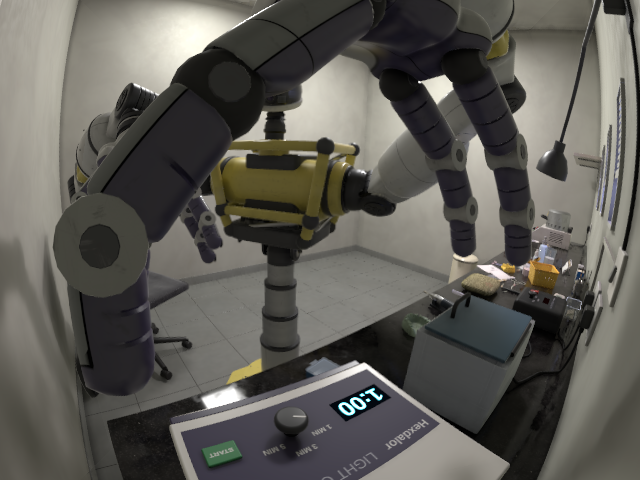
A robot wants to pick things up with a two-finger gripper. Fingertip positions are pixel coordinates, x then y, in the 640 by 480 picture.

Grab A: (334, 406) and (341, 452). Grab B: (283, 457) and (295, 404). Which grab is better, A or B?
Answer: B

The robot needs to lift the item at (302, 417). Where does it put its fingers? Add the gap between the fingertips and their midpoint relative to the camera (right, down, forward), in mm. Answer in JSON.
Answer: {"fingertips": [[260, 427], [322, 429]], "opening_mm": 47, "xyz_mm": [-22, 143, 202]}

